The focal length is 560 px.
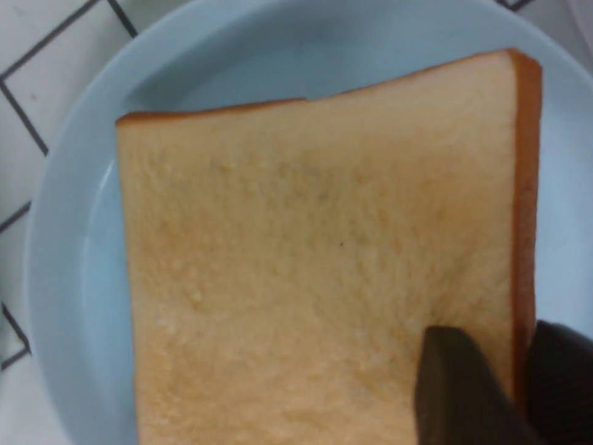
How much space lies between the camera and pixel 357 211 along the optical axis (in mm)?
125

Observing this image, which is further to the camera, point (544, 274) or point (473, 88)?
point (544, 274)

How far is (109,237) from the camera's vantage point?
19.1 cm

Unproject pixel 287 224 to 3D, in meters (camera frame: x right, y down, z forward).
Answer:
(-0.002, 0.001, 0.131)

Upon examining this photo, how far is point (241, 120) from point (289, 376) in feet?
0.203

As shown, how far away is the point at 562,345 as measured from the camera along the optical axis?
0.106 metres

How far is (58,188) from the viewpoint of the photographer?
0.185 meters

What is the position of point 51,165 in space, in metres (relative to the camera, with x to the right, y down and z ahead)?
(-0.081, -0.019, 0.182)

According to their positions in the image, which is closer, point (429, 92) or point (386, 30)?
point (429, 92)

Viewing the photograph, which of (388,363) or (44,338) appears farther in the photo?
(44,338)

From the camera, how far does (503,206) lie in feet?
0.370

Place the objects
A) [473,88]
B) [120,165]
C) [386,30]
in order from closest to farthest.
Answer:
[473,88]
[120,165]
[386,30]

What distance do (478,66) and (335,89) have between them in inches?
2.73

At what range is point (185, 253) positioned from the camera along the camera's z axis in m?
0.139

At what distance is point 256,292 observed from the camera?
134 mm

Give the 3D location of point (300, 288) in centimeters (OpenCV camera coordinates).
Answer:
(0.1, 1.5, 13.0)

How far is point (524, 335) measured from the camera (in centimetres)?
11.3

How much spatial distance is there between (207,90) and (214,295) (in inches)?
3.09

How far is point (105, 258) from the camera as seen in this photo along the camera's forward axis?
0.191 meters

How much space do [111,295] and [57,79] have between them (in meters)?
0.077

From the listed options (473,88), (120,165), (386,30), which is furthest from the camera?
(386,30)

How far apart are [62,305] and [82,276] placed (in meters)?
0.012

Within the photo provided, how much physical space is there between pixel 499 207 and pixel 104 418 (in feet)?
0.485
